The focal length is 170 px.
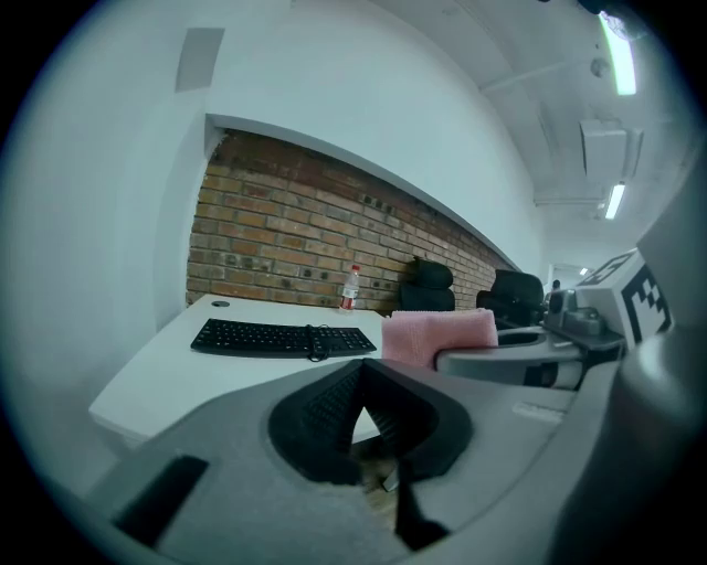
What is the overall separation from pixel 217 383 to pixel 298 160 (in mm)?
823

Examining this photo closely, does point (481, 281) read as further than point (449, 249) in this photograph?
Yes

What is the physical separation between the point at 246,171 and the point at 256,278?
1.490ft

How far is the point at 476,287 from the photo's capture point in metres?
1.422

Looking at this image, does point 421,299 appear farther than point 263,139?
Yes

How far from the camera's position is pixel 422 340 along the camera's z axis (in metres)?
0.128

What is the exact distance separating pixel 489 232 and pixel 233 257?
1.695 m

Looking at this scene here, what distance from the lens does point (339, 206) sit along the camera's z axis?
2.435 feet

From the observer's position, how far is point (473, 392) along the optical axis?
0.189 ft

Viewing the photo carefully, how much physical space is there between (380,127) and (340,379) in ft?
2.989

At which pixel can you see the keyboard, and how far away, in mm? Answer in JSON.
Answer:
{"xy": [281, 338], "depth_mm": 388}

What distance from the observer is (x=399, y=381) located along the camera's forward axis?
3.04 inches

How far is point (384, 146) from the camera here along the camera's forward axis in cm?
62.1

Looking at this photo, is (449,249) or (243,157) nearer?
(243,157)

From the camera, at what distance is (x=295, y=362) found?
0.352m

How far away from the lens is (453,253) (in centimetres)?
116.4

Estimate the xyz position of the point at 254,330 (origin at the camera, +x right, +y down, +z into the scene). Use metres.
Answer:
(-0.260, 0.126, 0.376)

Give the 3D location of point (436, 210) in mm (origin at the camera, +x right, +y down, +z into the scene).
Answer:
(535, -479, 1016)
